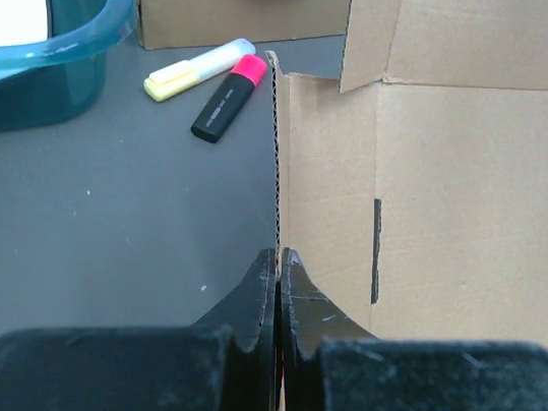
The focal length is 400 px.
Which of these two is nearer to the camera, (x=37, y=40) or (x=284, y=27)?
(x=37, y=40)

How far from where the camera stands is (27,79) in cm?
25.4

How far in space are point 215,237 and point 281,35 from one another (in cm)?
24.8

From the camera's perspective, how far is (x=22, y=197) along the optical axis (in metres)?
0.264

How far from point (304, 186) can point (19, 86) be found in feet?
0.675

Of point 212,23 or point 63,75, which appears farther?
point 212,23

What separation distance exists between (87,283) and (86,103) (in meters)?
0.148

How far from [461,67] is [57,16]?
334mm

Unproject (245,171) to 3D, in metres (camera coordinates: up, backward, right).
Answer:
(0.027, -0.314, -0.022)

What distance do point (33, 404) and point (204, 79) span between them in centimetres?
35.5

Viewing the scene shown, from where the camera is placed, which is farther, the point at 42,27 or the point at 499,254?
the point at 42,27

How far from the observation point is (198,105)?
0.344 metres

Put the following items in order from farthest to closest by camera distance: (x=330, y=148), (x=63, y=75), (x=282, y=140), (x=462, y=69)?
1. (x=63, y=75)
2. (x=462, y=69)
3. (x=330, y=148)
4. (x=282, y=140)

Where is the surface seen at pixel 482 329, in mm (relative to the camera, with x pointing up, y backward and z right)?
(-75, -239, 127)

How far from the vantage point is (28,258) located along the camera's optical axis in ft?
0.796

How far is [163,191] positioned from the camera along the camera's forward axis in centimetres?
28.8

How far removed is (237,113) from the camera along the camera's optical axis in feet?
1.119

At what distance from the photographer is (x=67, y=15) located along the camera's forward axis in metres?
0.345

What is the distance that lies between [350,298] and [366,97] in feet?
0.341

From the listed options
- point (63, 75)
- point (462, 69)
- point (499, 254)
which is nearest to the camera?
point (462, 69)

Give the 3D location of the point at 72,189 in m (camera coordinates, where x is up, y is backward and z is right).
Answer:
(0.011, -0.275, -0.140)

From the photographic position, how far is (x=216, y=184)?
30.1cm

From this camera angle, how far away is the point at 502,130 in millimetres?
228
